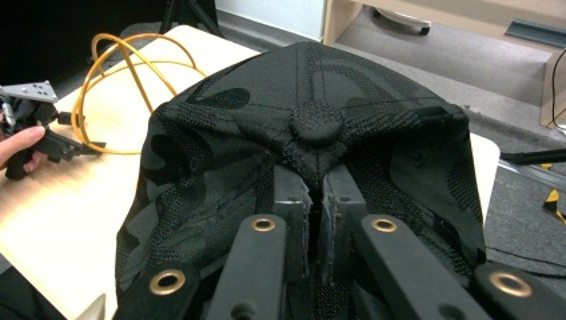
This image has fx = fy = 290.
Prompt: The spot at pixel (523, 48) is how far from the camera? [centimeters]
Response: ~171.7 cm

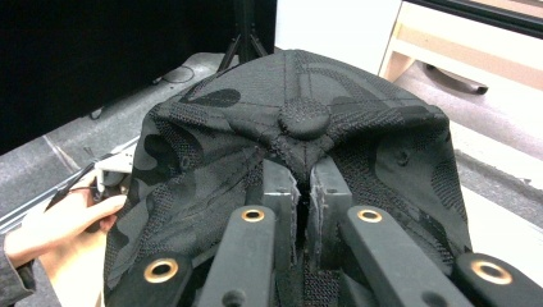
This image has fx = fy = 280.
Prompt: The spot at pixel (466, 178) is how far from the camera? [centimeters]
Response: ~128.7 cm

